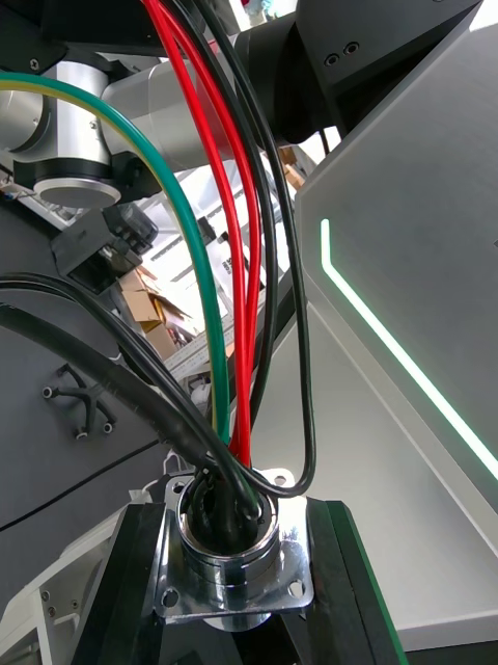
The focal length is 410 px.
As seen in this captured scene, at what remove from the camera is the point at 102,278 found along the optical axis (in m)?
2.841

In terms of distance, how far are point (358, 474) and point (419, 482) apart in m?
0.026

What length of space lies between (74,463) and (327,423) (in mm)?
1875

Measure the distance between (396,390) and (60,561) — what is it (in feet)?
1.121

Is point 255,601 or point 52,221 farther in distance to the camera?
point 52,221

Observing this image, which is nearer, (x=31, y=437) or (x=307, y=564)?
(x=307, y=564)

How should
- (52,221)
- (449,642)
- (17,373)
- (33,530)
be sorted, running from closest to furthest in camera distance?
(449,642) < (33,530) < (17,373) < (52,221)

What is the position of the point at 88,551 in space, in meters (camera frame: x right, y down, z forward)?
(-0.128, 0.179, 0.328)

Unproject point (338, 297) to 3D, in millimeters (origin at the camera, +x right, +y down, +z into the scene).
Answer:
(40, -14, 174)

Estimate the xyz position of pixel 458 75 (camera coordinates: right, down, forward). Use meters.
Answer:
(0.081, -0.098, 0.154)

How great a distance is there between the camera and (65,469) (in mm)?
1736

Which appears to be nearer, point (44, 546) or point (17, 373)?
point (44, 546)

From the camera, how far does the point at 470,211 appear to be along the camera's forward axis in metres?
0.144

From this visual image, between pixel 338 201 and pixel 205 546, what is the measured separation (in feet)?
0.489

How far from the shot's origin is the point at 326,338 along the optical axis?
7.31 inches

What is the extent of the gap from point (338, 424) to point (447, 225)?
3.57 inches

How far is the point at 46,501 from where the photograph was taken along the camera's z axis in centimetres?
157.5

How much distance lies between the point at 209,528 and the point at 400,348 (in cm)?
9.8

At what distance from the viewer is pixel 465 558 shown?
135mm

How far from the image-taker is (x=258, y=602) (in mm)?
87

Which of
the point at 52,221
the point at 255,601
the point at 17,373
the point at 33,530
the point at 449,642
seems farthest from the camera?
the point at 52,221

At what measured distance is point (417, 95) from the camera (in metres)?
0.164

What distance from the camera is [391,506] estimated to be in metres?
0.156
